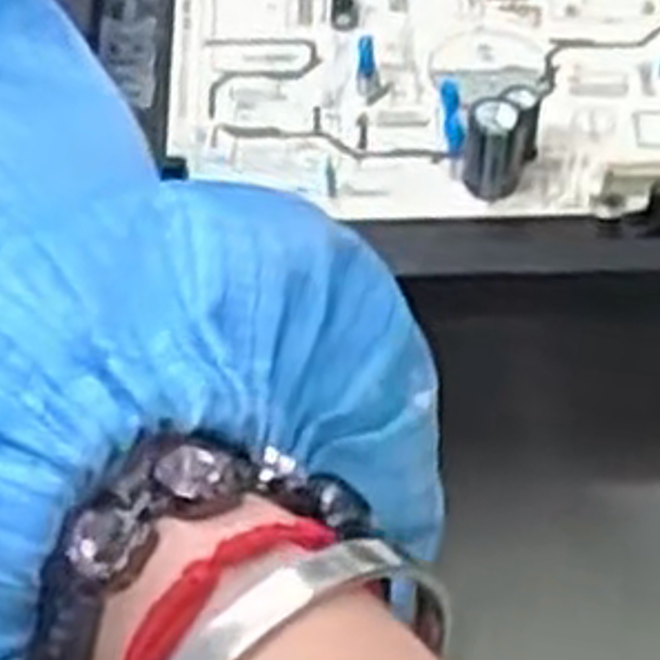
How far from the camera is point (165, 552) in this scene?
0.677 feet

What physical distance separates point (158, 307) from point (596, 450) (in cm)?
21.6

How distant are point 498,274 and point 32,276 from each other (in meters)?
0.135

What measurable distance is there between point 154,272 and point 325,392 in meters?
0.034

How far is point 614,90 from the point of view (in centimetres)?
38.3

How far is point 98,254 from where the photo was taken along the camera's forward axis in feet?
0.764

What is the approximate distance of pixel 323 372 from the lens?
24.7 centimetres

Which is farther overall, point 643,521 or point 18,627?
point 643,521

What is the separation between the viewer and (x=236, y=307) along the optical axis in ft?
0.774

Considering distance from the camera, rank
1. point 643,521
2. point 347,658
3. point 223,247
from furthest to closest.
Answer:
point 643,521, point 223,247, point 347,658

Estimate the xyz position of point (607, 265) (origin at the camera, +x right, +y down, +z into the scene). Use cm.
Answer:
(5.9, -1.4, 33.4)

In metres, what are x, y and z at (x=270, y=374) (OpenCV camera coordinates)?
(-0.009, 0.007, 0.237)

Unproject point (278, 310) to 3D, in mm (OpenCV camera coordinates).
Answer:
(-8, -3, 241)

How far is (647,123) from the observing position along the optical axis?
1.237ft

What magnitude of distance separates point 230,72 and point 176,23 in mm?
23

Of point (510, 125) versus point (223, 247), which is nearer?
point (223, 247)

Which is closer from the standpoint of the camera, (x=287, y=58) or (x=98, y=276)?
(x=98, y=276)

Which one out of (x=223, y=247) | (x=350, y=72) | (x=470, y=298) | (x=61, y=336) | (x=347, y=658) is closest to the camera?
(x=347, y=658)

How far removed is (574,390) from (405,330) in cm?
13.0

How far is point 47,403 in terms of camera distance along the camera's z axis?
0.211m

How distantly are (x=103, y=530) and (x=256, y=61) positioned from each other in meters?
0.204

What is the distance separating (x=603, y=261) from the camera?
1.097ft

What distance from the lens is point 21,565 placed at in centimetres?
20.5
